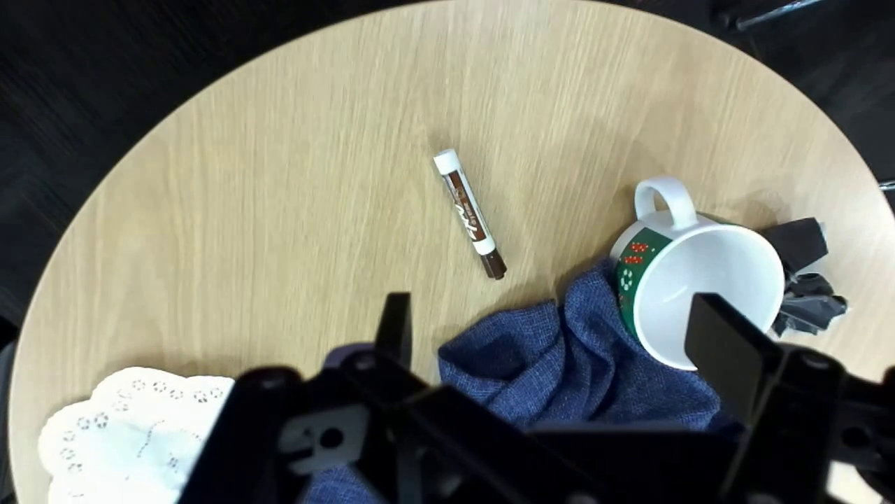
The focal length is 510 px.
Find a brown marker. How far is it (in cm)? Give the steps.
Location: (470, 214)
Endpoints: (442, 152), (498, 279)
Apparent size = √((498 - 442)² + (279 - 152)²) = 139 px
Actual size ≈ 11.8 cm
Depth = focal length × actual size / apparent size = 510 × 11.8 / 139 = 43.3 cm
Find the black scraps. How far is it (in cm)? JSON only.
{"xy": [796, 242], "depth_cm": 43.2}
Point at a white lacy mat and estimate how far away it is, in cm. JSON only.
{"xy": [119, 440], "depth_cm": 45.0}
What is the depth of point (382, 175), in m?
0.412
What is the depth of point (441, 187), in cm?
42.1
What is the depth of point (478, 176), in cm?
42.5
